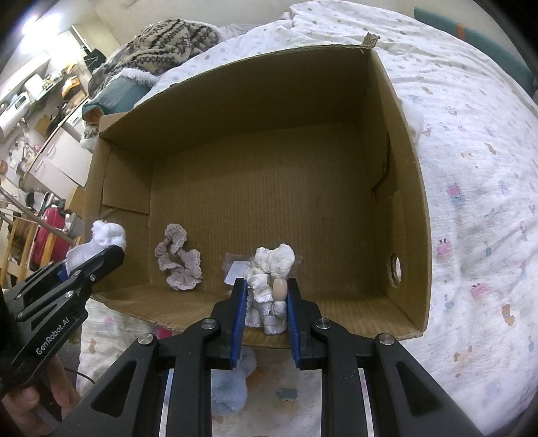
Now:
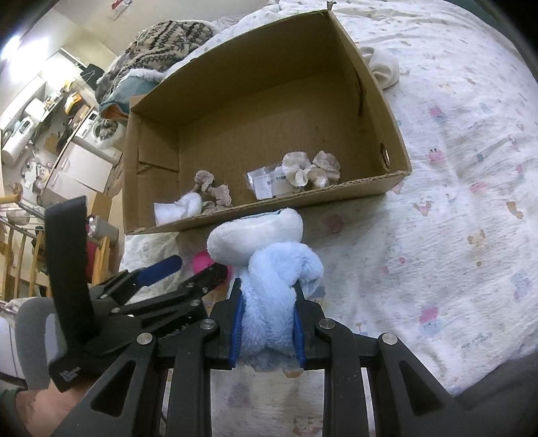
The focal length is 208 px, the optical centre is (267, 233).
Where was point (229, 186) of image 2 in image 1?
[202, 252]
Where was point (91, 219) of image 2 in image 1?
[67, 215]
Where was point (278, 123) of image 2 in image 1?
[270, 183]
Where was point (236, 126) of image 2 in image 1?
[220, 175]
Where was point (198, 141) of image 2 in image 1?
[173, 182]
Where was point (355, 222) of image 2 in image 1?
hidden
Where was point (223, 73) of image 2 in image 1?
[212, 107]
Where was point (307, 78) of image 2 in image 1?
[315, 126]
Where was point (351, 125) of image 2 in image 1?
[360, 202]
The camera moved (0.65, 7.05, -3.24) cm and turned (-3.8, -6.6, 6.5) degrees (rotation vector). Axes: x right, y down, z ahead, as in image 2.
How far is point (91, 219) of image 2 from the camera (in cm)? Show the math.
Match in image 1: (67, 215)
Lens distortion: too large to triangulate
Depth ≈ 119.7 cm
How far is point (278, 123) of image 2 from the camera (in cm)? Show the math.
Match in image 1: (270, 183)
Lens distortion: too large to triangulate
Depth ≈ 22.8 cm
